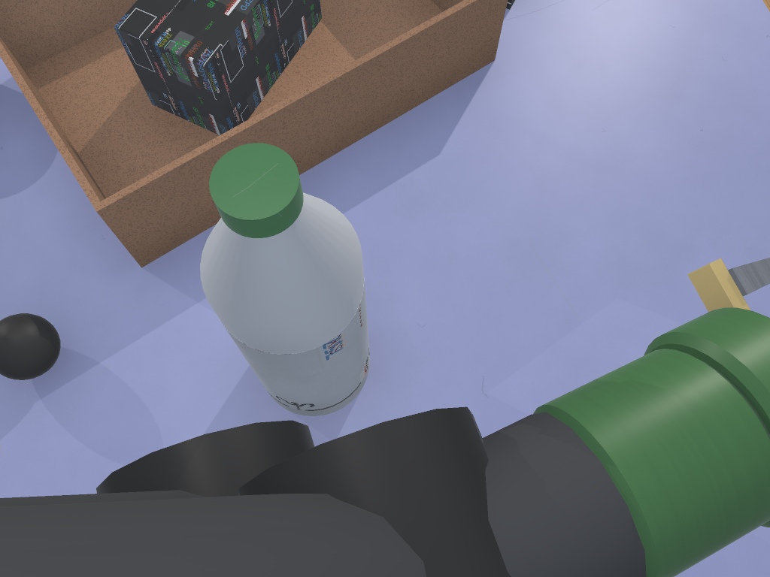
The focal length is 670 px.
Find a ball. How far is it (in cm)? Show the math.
Location: (27, 346)
Endpoints: (30, 314), (30, 379)
Size in the image = 379 − 314 = 65 px
Physical size ≈ 3.8 cm
Depth = focal length × physical size / size in the image = 670 × 3.8 / 65 = 39.2 cm
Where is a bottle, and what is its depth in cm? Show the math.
Location: (286, 282)
Endpoints: (221, 322), (356, 233)
Size in the image = √((356 − 221)² + (322 − 233)²) = 162 px
Physical size ≈ 6.6 cm
Depth = focal length × physical size / size in the image = 670 × 6.6 / 162 = 27.3 cm
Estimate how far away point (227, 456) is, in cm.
24.3
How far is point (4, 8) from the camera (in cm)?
45.7
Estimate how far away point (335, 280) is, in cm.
26.5
